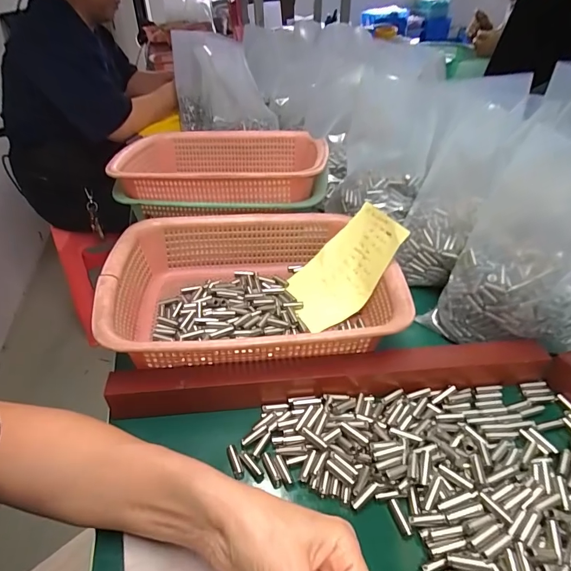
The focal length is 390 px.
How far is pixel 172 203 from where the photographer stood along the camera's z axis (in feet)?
1.66

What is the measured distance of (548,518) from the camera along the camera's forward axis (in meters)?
0.27

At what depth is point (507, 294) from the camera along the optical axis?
0.37 meters

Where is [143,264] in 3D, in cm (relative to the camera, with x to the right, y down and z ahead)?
(-16.9, -2.6, 45.6)

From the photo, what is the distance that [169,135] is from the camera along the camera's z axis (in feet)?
2.11

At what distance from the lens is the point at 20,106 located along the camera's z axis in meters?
1.03

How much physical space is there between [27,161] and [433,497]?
4.585 feet

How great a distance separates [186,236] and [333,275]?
188 millimetres

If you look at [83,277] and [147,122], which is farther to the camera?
[83,277]

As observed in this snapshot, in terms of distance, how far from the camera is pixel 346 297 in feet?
1.48

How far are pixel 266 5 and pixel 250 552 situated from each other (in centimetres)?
180.5

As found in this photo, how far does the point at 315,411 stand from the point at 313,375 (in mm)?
31

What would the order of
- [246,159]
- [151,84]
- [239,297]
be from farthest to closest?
1. [151,84]
2. [246,159]
3. [239,297]

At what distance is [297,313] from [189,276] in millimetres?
152

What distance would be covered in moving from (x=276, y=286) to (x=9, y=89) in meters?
1.00

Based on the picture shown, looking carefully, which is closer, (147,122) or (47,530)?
(47,530)

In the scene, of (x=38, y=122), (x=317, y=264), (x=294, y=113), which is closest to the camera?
(x=317, y=264)

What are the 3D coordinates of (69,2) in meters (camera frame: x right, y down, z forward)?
(-0.491, -0.643, 0.875)

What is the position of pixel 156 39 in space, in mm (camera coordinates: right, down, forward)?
(-683, -1295, 2053)

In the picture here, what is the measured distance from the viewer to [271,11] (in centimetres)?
153.5

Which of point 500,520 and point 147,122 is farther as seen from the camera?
point 147,122

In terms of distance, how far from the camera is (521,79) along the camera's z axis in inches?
17.74

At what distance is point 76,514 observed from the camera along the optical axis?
261 millimetres
